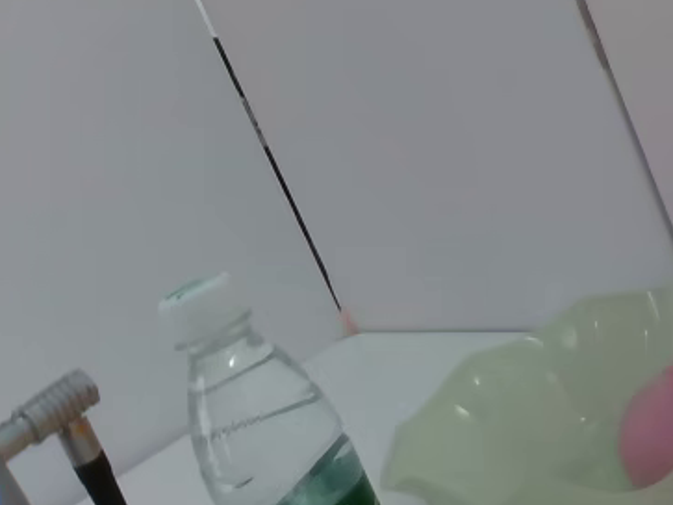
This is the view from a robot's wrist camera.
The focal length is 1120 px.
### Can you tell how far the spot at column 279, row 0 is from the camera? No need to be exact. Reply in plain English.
From the viewpoint of this photo, the spot at column 279, row 0 is 84 centimetres away.

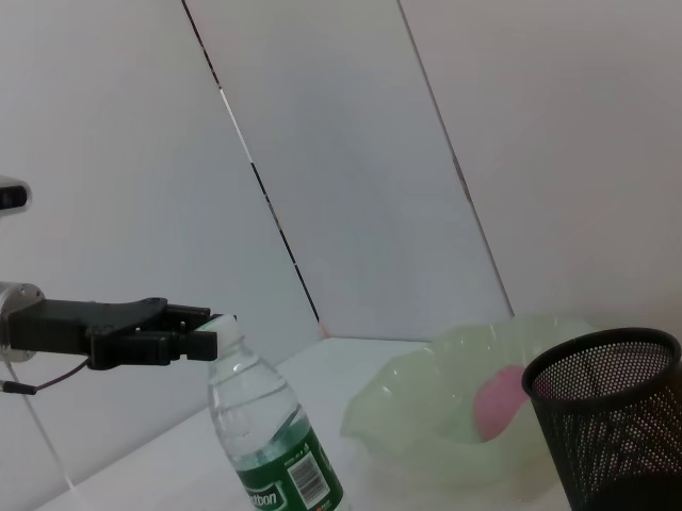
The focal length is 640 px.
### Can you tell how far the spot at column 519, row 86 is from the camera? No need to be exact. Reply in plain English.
From the viewpoint of this photo, the spot at column 519, row 86 is 54 centimetres away.

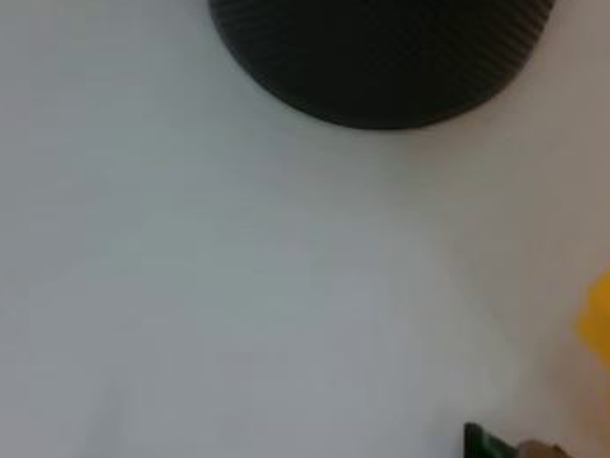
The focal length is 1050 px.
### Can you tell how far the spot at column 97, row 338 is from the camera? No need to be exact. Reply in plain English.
From the viewpoint of this photo, the spot at column 97, row 338 is 22 centimetres away.

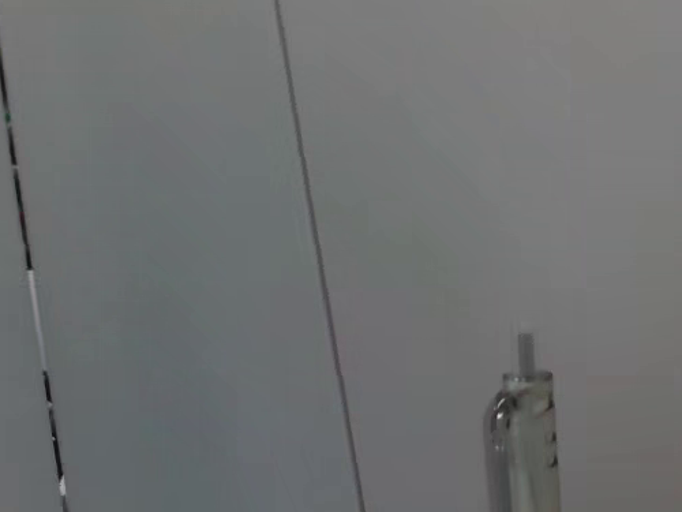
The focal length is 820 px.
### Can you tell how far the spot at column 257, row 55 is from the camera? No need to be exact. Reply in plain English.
From the viewpoint of this photo, the spot at column 257, row 55 is 52 centimetres away.

